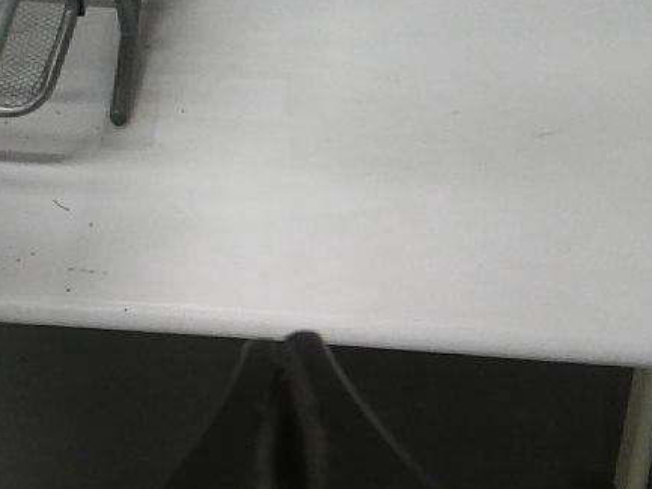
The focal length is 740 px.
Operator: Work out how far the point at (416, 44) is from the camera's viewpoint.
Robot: 451 millimeters or so.
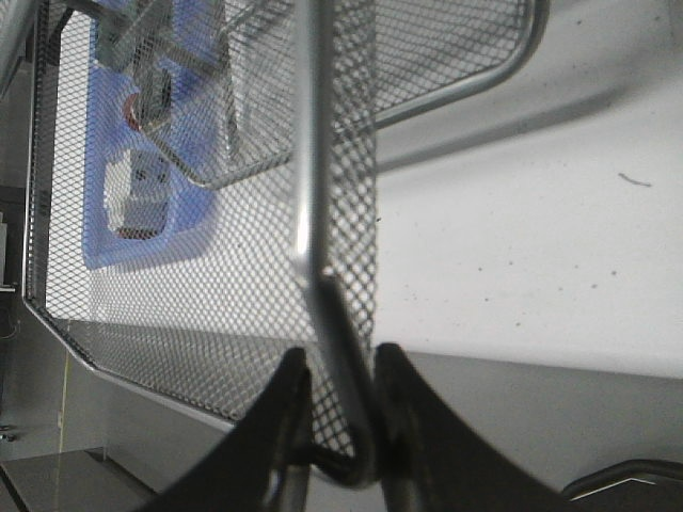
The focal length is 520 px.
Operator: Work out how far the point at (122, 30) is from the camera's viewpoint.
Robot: 267 millimeters or so.
